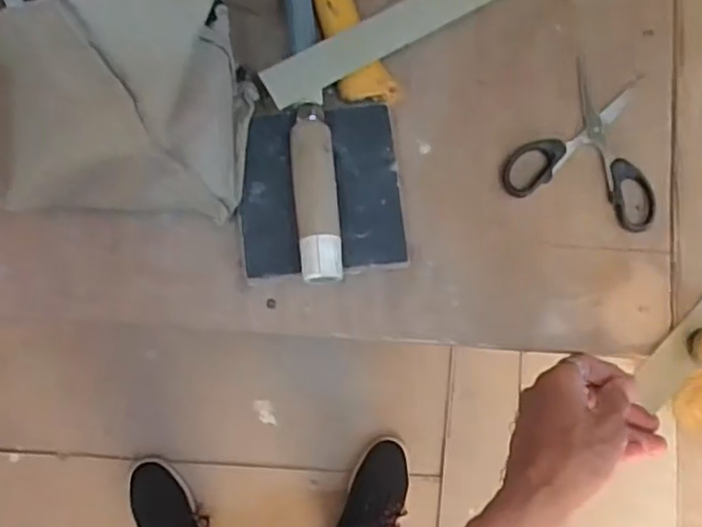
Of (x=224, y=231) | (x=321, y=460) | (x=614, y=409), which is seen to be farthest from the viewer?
(x=321, y=460)

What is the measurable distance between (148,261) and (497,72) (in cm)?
29.3

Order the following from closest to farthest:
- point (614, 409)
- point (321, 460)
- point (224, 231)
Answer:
1. point (614, 409)
2. point (224, 231)
3. point (321, 460)

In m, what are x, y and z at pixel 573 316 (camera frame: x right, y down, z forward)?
(0.161, 0.038, 0.482)

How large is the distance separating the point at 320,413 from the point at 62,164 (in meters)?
0.921

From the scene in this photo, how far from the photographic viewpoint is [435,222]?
483mm

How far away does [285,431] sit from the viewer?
4.246 ft

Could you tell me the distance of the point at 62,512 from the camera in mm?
1332

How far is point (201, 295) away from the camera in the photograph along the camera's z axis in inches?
19.25

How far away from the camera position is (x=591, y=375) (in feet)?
1.556

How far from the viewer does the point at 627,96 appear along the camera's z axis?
1.642ft

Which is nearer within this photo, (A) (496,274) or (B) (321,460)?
(A) (496,274)

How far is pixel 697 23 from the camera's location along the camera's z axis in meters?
0.506

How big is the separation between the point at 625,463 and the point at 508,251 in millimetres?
954

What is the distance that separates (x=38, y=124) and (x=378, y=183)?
0.222m

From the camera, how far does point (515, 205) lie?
48.5cm

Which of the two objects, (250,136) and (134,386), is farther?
(134,386)

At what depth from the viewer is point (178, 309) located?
492mm

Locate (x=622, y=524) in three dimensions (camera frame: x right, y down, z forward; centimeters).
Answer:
(51.1, 49.2, 125.3)

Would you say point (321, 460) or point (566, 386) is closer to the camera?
point (566, 386)

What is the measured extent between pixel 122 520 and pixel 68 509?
111mm

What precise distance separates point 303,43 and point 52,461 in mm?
1207

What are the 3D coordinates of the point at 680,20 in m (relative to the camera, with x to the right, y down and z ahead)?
(0.251, -0.185, 0.506)
